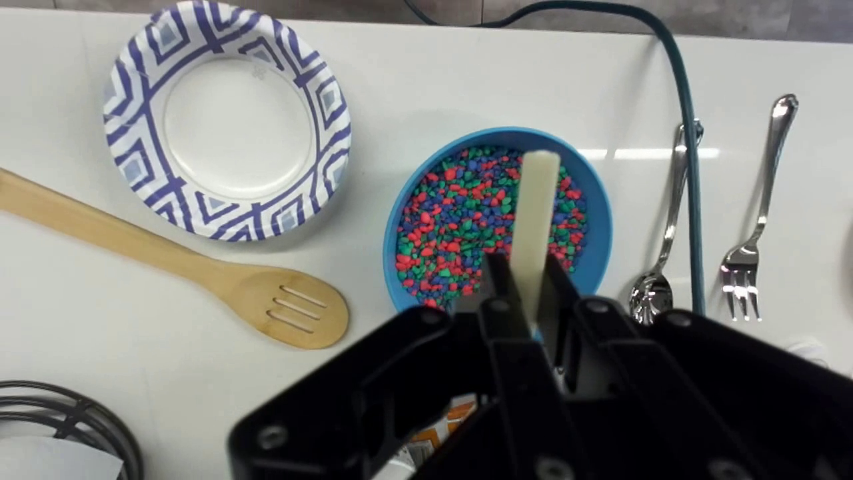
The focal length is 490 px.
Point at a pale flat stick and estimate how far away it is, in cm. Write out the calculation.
Pixel: (537, 201)
Opposite edges: (512, 236), (548, 242)
Span in pixels = √((548 - 512)² + (242 - 236)²) = 36 px
Real span ≈ 1.1 cm
Depth = focal length × real span / span in pixels = 490 × 1.1 / 36 = 15.0 cm
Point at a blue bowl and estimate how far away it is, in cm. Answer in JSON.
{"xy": [602, 219], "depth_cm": 37.4}
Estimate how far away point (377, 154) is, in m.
0.380
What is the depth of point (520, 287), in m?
0.157
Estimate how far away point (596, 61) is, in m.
0.401
